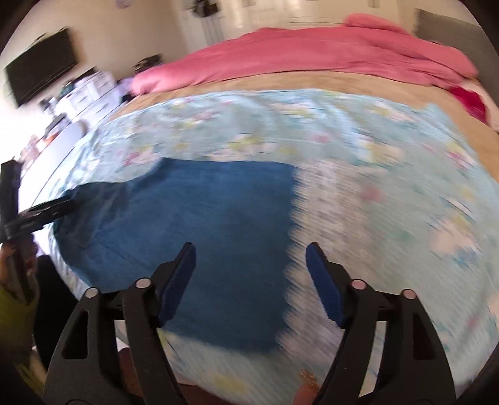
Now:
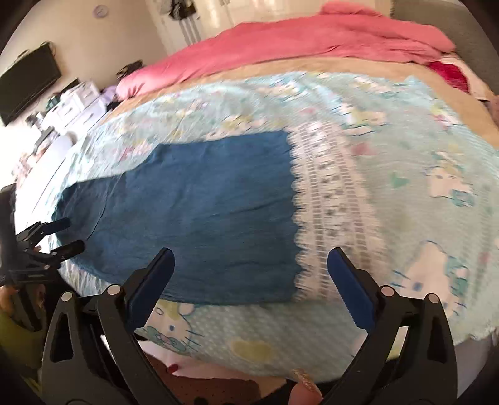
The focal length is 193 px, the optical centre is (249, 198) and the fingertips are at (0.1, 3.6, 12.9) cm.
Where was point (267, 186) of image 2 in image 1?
[265, 229]
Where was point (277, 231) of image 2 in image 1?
[268, 281]
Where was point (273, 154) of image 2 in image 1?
[276, 190]
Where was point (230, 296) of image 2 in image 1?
[213, 337]
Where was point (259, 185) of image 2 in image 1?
[258, 227]
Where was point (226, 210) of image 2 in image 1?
[221, 249]
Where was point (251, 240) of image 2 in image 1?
[240, 287]
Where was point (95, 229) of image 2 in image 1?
[93, 239]
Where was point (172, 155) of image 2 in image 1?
[175, 172]
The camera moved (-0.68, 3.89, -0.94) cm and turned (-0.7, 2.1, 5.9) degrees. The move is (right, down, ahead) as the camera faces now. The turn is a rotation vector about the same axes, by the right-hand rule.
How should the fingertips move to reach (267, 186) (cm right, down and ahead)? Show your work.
In image 1: (265, 229)
Lens distortion: small
Corrected for the turn = (265, 229) rotated by (0.7, -2.1, -5.9) degrees = (261, 225)
Disparity in y = 225 - 186 = 39 px
Pixels from centre = 225 - 198 = 27 px
Depth = (focal length * move down - pixels from centre * move ahead) / disparity = (193 * 3.89 - 27 * (-0.94)) / 39 = (750.77 - (-25.38)) / 39 = 776.15 / 39 = 19.9 cm
Right of the camera = (x - centre x) * depth / focal length = (267 - 249) * 19.9 / 193 = 1.9 cm
Down from the camera = (y - centre y) * depth / focal length = (186 - 198) * 19.9 / 193 = -1.2 cm
Offset = (right, down, depth) - fingertips = (1.9, -1.2, 19.9) - (0.1, 3.6, 12.9) = (1.8, -4.8, 7.0) cm
Between the fingers? no
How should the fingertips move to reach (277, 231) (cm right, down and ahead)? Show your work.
In image 1: (268, 281)
Lens distortion: too large to triangulate
Depth by eye ~ 16.7 cm
Right of the camera = (x - centre x) * depth / focal length = (277 - 249) * 16.7 / 193 = 2.4 cm
Down from the camera = (y - centre y) * depth / focal length = (231 - 198) * 16.7 / 193 = 2.9 cm
Offset = (right, down, depth) - fingertips = (2.4, 2.9, 16.7) - (0.1, 3.6, 12.9) = (2.3, -0.7, 3.8) cm
Between the fingers? no
